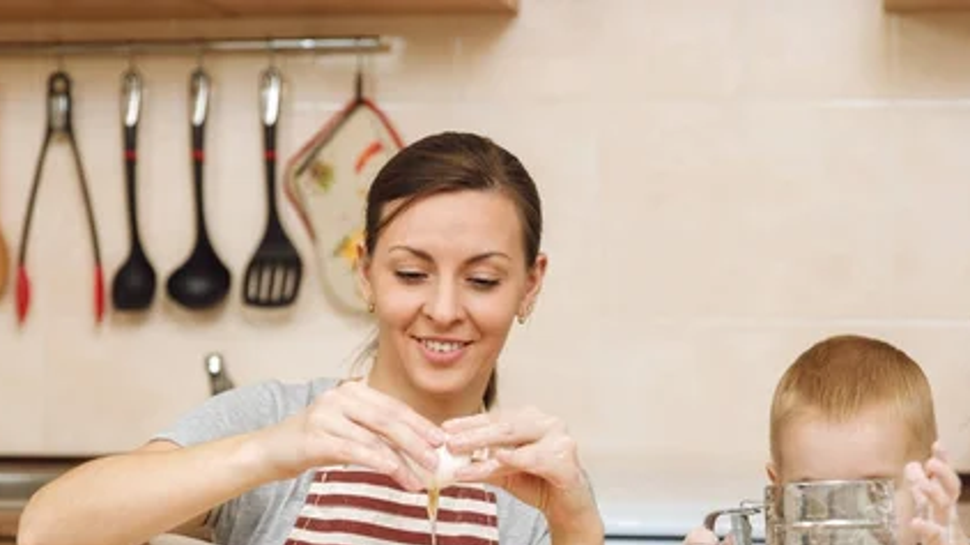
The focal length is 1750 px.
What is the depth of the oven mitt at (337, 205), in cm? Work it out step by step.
Edge pixels: (370, 99), (324, 293)
Real size ≈ 32.6 cm
Size in pixels = √((370 − 324)² + (293 − 99)²) = 199 px
Distance from the camera = focal length × real size ÷ size in pixels = 1750 × 32.6 ÷ 199 = 286.7 cm
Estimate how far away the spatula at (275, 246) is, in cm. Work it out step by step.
Edge pixels: (278, 70), (257, 309)
Real size ≈ 39.5 cm
Size in pixels = √((278 − 257)² + (309 − 70)²) = 240 px
Distance from the camera = focal length × real size ÷ size in pixels = 1750 × 39.5 ÷ 240 = 288.0 cm
